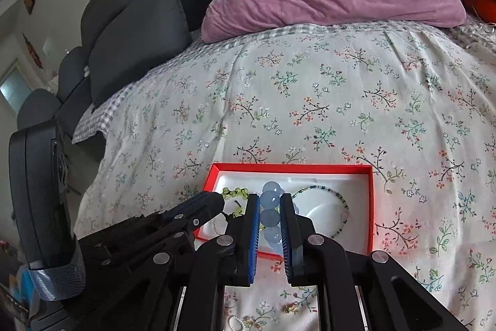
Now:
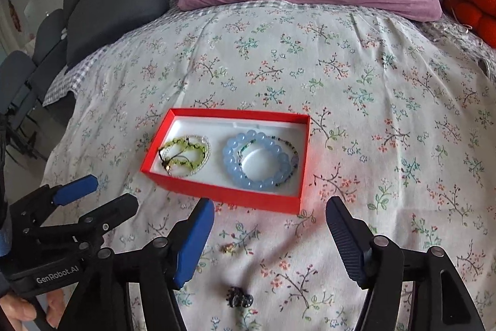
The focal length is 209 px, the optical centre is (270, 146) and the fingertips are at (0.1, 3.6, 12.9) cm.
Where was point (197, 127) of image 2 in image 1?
[247, 182]
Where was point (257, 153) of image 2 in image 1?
[320, 207]
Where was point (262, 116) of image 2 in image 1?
[319, 169]
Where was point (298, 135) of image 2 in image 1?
[360, 187]
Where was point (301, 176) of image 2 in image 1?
[368, 229]
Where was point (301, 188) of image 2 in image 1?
[369, 242]
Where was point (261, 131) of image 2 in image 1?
[320, 186]
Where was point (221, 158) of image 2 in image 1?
[278, 216]
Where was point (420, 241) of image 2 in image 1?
[476, 275]
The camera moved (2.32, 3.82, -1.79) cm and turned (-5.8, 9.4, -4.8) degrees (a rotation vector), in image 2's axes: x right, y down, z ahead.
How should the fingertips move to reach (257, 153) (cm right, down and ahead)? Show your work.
In image 1: (320, 207)
Lens distortion: too large to triangulate
Depth: about 22.2 cm
Right of the camera = (x - centre x) * depth / focal length = (257 - 270) * 22.2 / 209 = -1.4 cm
Down from the camera = (y - centre y) * depth / focal length = (153 - 146) * 22.2 / 209 = 0.7 cm
From the fingertips = (right, down, depth) - fingertips = (-1.4, 0.7, 22.2) - (0.1, 3.6, 12.9) = (-1.5, -2.9, 9.3) cm
Between the fingers? no
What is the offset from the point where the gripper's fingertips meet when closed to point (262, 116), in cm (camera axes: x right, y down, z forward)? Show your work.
In image 1: (319, 169)
Lens distortion: small
Corrected for the turn = (319, 169) rotated by (5.8, -9.4, 4.8) degrees = (283, 150)
Shift in y = 150 - 116 = 34 px
Pixels from centre = 150 - 146 = 4 px
Depth = (focal length * move down - pixels from centre * move ahead) / shift = (209 * 3.82 - 4 * (-1.79)) / 34 = (798.38 - (-7.16)) / 34 = 805.54 / 34 = 23.7 cm
Right of the camera = (x - centre x) * depth / focal length = (262 - 270) * 23.7 / 209 = -0.9 cm
Down from the camera = (y - centre y) * depth / focal length = (116 - 146) * 23.7 / 209 = -3.4 cm
From the fingertips = (right, down, depth) - fingertips = (-0.9, -3.4, 23.7) - (0.1, 3.6, 12.9) = (-1.0, -7.0, 10.8) cm
Between the fingers? no
